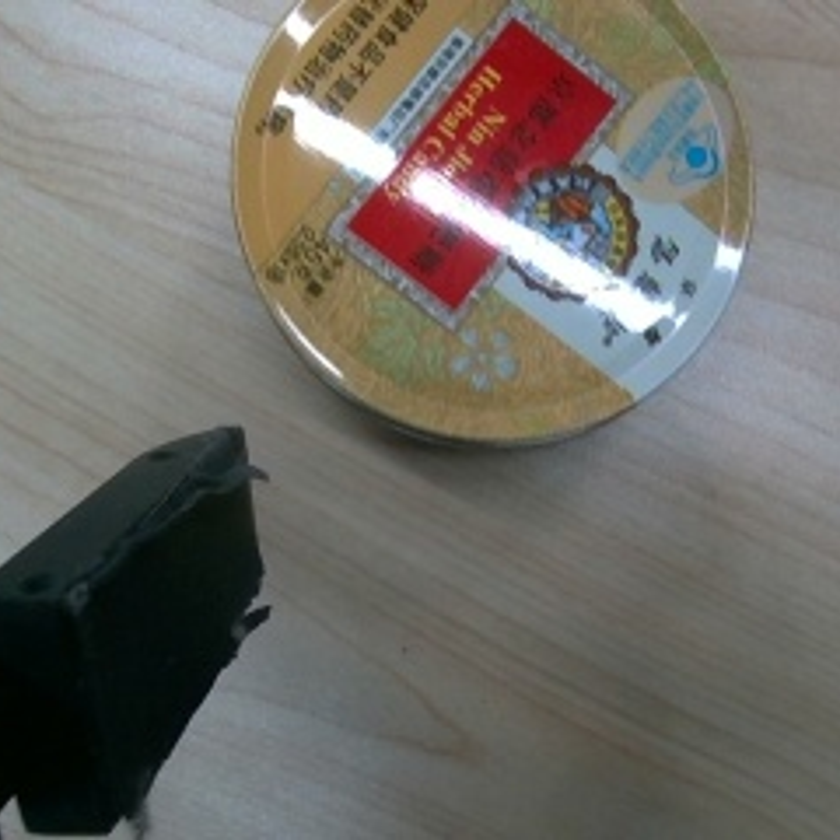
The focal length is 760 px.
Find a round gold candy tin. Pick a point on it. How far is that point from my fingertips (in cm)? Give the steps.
Where the fingertips would meet: at (580, 463), depth ≈ 11.2 cm
Round gold candy tin: at (491, 180), depth ≈ 10.0 cm
Forward = object depth - fingertip depth = 10.0 - 11.2 = -1.2 cm
Right of the fingertips ≈ -1.3 cm
Down from the fingertips ≈ -3.8 cm
Total distance = √(forward² + right² + down²) = √((-1.2)² + (-1.3)² + (-3.8)²) = 4.2 cm
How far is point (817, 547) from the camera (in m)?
0.127
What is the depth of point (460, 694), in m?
0.121
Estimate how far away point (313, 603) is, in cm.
11.9
